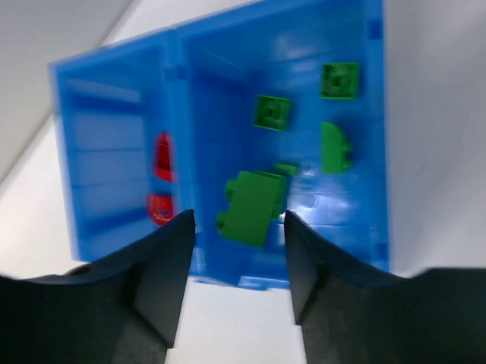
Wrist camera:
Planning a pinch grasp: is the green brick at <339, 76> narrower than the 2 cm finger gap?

Nope

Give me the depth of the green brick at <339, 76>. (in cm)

27.5 cm

